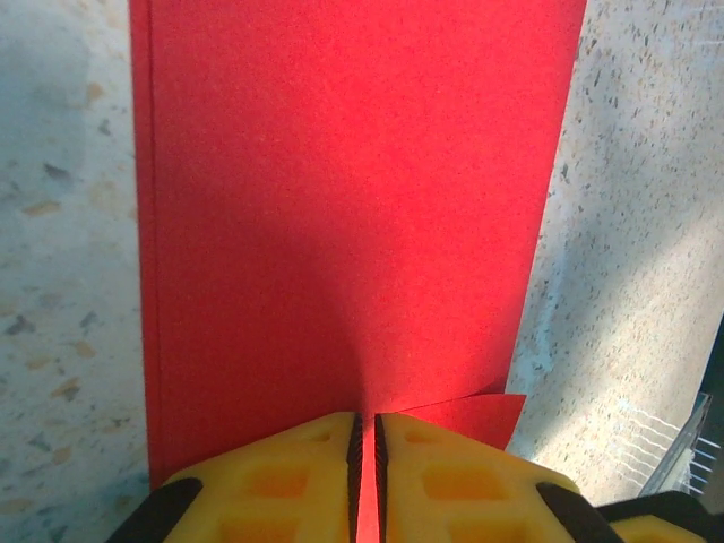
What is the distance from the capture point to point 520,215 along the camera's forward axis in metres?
0.12

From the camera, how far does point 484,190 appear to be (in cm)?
10.2

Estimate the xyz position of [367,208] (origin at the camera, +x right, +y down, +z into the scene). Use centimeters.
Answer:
(0.1, -1.1, 8.0)

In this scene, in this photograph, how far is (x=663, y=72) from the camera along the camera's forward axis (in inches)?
6.32

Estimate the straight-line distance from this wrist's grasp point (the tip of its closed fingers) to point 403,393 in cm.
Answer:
1.3

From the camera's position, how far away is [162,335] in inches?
2.42

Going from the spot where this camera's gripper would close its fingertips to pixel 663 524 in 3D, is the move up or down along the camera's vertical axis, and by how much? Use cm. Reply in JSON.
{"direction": "down", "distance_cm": 3.2}

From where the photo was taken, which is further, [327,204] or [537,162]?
[537,162]

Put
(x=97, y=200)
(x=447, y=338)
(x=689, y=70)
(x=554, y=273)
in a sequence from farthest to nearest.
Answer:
(x=689, y=70), (x=554, y=273), (x=447, y=338), (x=97, y=200)

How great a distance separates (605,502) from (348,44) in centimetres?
33.8

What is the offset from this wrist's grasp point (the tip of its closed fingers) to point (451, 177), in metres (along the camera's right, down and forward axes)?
(0.018, -0.054, 0.000)

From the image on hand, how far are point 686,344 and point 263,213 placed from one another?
388mm

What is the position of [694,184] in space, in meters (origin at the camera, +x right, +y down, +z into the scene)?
(0.176, -0.046, 0.231)

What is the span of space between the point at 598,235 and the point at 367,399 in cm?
11.5

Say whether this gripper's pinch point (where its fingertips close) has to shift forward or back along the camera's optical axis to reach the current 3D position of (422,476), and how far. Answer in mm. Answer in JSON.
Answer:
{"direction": "back", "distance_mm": 28}

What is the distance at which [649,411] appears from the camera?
0.31 m

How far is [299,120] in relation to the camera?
66 mm

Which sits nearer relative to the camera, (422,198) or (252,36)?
(252,36)

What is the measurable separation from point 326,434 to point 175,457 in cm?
2.5

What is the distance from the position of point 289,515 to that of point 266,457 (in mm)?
15

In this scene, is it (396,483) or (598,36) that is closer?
(396,483)

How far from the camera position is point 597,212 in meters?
0.15

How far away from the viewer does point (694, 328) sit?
0.34 metres

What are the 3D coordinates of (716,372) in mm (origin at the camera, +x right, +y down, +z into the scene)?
(411, 118, 505)

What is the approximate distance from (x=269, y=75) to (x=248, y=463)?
0.191 feet

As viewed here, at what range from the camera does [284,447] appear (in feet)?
0.24

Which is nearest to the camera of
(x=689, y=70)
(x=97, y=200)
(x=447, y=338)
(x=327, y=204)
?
(x=97, y=200)
